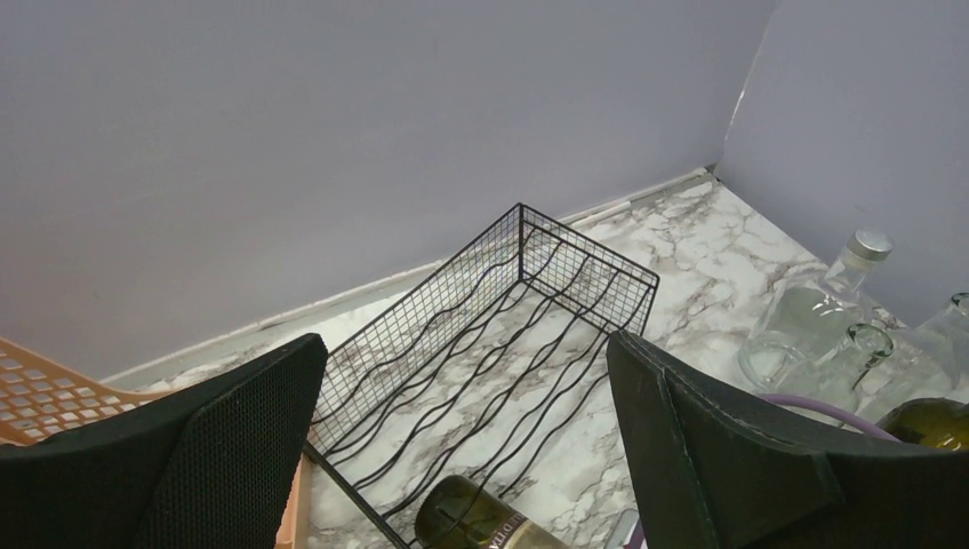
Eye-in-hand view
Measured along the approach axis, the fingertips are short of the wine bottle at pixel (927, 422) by 6.9 cm.
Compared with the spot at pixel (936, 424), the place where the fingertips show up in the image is higher.
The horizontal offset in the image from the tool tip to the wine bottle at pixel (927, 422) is 33.2 cm to the right.
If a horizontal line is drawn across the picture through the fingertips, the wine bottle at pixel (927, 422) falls below it.
